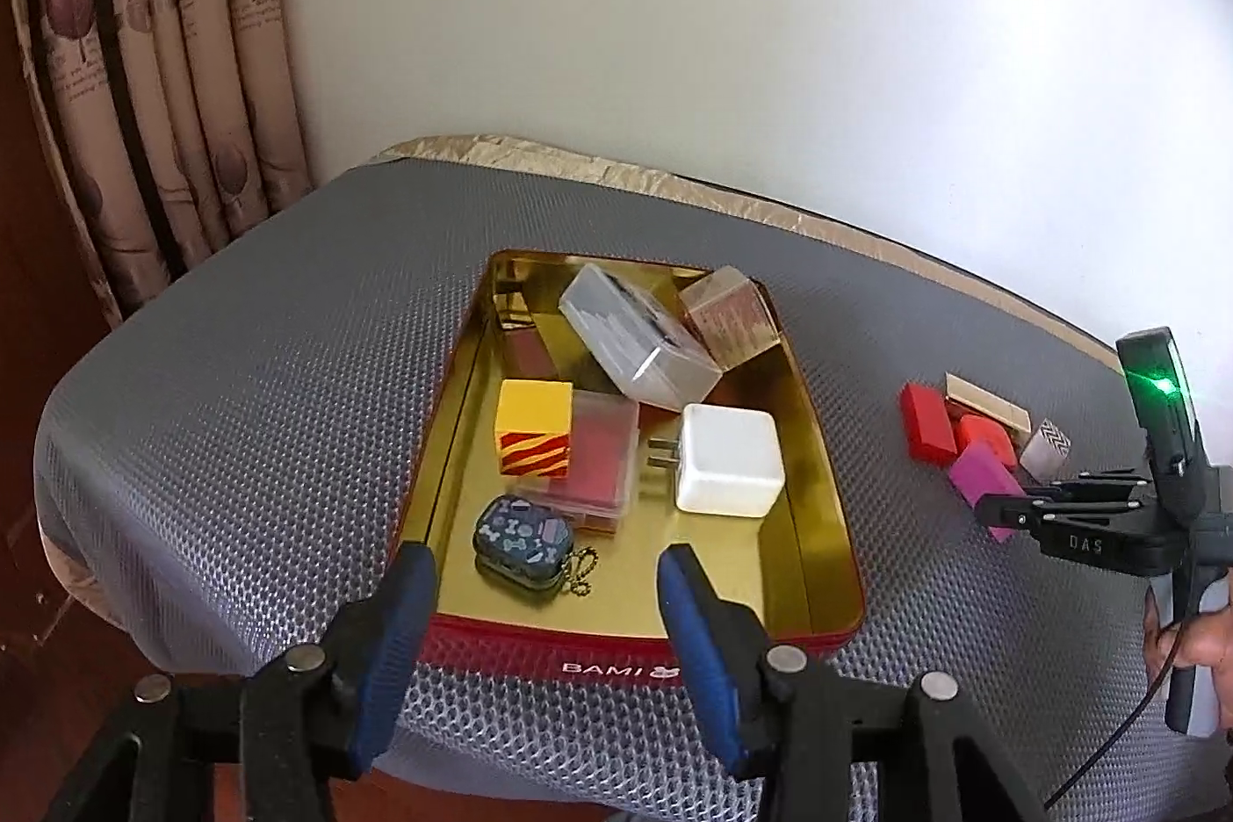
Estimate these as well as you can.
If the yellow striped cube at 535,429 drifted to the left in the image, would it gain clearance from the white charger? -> yes
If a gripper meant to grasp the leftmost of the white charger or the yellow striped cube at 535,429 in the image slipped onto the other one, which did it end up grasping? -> the white charger
